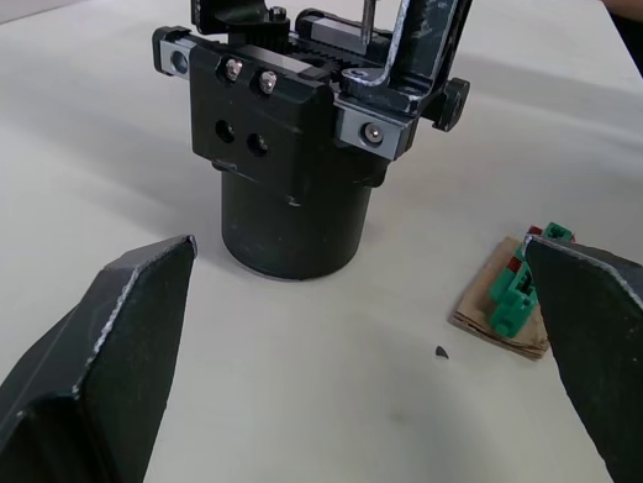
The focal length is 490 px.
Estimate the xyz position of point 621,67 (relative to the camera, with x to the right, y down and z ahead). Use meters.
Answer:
(0.236, -0.137, 0.370)

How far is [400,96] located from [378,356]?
6.9 centimetres

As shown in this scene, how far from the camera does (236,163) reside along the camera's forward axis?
12.0 centimetres

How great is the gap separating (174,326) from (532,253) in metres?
0.07

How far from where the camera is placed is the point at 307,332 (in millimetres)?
137

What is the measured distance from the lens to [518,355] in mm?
140

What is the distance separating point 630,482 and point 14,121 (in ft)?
0.76

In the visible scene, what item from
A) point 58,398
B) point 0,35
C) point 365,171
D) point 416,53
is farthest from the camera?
point 0,35

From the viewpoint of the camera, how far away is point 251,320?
0.14m

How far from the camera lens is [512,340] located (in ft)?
0.46

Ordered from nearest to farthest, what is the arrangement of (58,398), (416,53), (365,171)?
(58,398) → (416,53) → (365,171)

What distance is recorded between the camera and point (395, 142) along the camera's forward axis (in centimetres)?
10.4

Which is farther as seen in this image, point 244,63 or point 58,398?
point 244,63

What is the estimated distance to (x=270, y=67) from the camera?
105 mm

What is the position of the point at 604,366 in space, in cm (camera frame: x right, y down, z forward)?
(4.4, 1.9, 7.5)

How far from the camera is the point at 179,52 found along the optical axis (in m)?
0.13

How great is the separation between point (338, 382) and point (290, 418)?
0.02m

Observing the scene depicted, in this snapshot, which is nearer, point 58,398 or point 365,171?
point 58,398

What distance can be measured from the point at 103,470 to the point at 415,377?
8.5cm

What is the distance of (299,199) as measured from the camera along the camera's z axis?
4.70 inches

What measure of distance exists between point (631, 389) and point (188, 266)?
78 mm

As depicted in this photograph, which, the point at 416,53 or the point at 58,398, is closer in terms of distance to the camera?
the point at 58,398

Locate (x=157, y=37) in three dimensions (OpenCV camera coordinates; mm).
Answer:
(-44, -55, 128)
